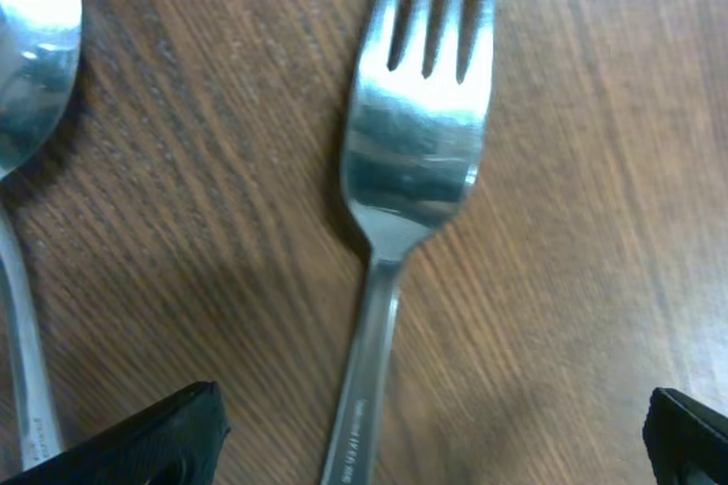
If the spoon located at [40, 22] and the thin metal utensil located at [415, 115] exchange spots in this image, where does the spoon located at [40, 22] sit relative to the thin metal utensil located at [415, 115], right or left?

right

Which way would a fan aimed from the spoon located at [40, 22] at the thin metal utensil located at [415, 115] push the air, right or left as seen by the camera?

right

